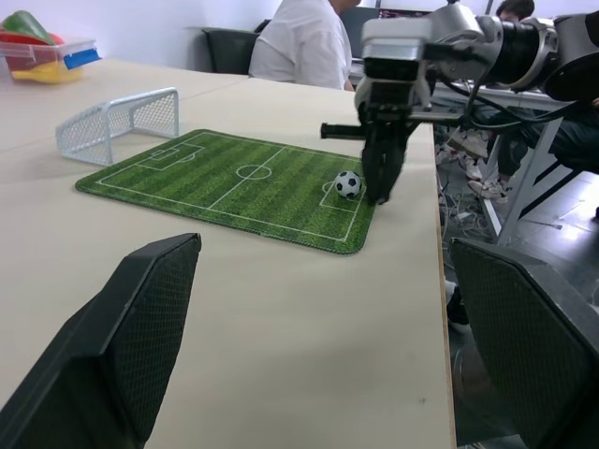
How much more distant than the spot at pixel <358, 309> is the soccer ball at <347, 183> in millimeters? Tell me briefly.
The soccer ball at <347, 183> sits 114mm further back.
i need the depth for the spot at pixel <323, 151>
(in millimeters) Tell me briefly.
424mm from the camera.
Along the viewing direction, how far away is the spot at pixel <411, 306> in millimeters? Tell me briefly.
About 206mm.
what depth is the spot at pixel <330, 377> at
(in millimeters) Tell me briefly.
About 160mm.
